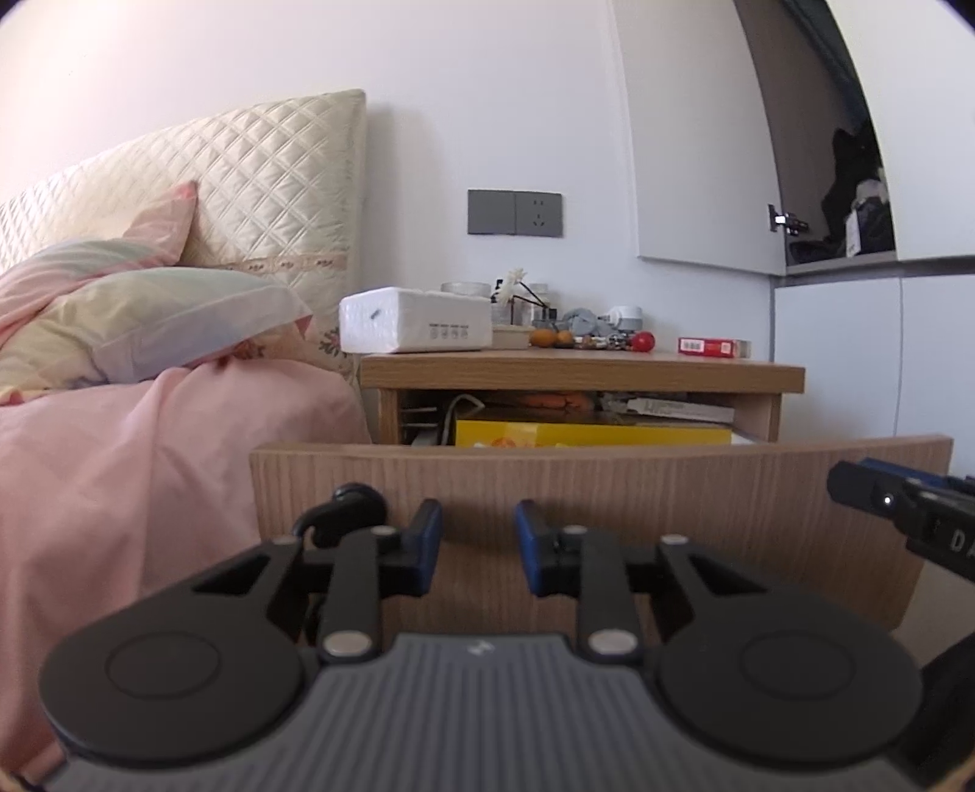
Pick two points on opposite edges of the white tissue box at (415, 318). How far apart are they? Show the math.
Actual size ≈ 15.3 cm
Endpoints: (339, 322), (490, 316)
Size in pixels = √((490 − 339)² + (322 − 316)²) = 151 px
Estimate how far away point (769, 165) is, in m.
0.714
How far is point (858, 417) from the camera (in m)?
0.546
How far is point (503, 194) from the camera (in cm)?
74.3
